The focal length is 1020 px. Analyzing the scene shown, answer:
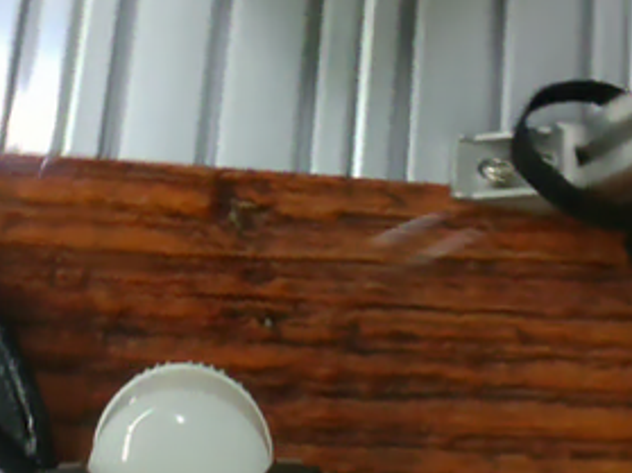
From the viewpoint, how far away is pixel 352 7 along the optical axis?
0.440 metres

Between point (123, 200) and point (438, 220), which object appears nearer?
point (123, 200)

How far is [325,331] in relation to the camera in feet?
1.338

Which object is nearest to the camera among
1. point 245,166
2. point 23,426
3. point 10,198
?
point 23,426

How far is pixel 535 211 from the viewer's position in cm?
43.6

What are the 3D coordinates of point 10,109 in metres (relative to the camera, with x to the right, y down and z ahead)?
(-0.122, -0.051, 0.397)

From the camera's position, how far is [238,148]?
0.416 metres

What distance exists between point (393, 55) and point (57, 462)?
8.50 inches

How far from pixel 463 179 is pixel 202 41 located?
122 mm

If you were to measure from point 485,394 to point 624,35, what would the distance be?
0.568 ft

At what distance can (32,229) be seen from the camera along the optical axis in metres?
0.388

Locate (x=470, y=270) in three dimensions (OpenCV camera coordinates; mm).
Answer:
(62, 14, 427)

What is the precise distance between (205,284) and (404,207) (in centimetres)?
8.9

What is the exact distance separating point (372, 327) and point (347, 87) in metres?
0.101

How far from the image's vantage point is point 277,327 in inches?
15.89

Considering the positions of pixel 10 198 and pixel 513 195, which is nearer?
pixel 10 198

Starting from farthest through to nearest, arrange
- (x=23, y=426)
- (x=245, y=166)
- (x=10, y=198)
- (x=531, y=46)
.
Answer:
(x=531, y=46) > (x=245, y=166) > (x=10, y=198) > (x=23, y=426)

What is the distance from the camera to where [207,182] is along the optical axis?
40.9cm

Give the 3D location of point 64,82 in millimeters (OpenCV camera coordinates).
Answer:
(-101, -62, 404)

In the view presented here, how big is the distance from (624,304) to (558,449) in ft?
0.219

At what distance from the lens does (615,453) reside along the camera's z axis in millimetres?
426

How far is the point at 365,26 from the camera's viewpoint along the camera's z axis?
0.440 meters
